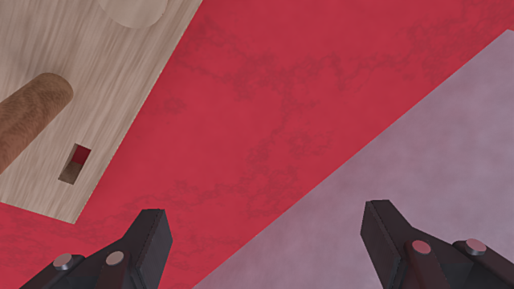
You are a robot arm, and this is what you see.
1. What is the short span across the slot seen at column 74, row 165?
Approx. 1.0 cm.
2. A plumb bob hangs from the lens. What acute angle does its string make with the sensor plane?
Approx. 54°.
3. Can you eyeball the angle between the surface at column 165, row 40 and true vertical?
Approx. 90°.
